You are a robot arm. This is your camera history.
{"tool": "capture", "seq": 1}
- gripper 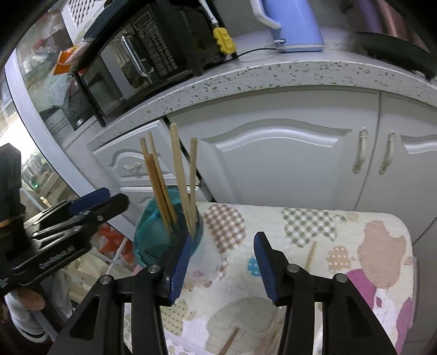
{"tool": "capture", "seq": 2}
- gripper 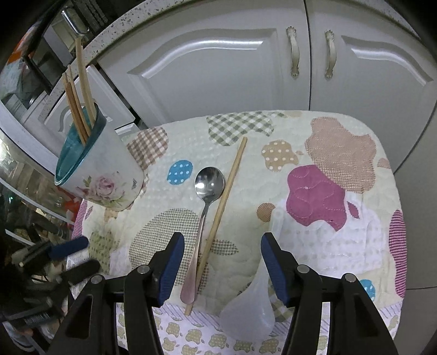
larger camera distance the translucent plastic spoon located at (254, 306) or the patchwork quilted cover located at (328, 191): patchwork quilted cover
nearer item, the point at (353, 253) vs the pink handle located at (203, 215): point at (353, 253)
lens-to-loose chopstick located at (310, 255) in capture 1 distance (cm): 23.8
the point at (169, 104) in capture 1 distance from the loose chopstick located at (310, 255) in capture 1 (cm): 38.0
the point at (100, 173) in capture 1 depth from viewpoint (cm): 62.1
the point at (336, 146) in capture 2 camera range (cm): 18.3
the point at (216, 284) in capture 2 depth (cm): 15.5
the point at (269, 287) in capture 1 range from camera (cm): 7.5
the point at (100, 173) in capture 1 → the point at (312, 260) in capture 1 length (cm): 81.9
